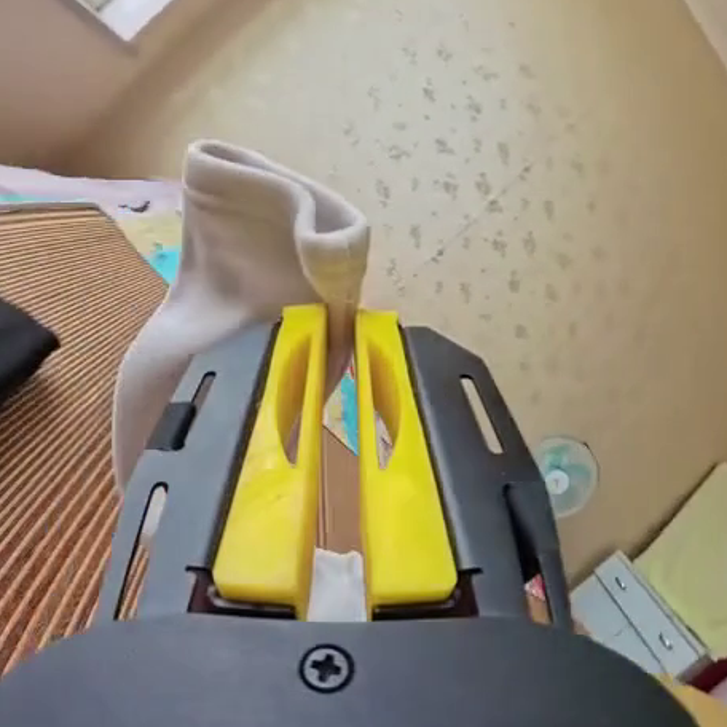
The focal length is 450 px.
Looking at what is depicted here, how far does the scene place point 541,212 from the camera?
2.490m

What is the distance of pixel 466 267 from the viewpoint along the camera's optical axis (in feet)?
8.464

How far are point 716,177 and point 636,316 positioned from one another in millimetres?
1166

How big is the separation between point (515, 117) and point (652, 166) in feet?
3.340

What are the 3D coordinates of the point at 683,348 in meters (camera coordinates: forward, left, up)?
(2.913, -2.400, 0.063)

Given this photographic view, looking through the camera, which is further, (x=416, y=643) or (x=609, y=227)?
(x=609, y=227)

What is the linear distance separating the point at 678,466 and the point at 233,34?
4519 mm

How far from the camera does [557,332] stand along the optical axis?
277.4 centimetres

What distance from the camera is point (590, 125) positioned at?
2.268m

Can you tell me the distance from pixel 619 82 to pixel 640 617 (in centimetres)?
379.1

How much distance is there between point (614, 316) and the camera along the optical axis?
2775 mm

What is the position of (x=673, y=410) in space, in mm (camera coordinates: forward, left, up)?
(3098, -2445, -418)

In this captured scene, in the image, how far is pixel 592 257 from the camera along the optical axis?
2.616 metres

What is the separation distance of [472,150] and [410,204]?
1.570 feet

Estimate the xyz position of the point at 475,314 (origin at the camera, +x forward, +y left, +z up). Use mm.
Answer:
(2680, -682, 287)

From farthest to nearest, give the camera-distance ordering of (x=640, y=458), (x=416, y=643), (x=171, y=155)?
(x=640, y=458) → (x=171, y=155) → (x=416, y=643)

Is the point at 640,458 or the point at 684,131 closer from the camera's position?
the point at 684,131

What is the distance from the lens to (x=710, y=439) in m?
3.252

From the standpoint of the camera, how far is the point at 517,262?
2592 mm

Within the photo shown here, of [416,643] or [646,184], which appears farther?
[646,184]

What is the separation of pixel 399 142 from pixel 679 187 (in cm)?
193.6

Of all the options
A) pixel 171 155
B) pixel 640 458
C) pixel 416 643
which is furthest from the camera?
pixel 640 458

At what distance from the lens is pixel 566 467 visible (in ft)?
8.495
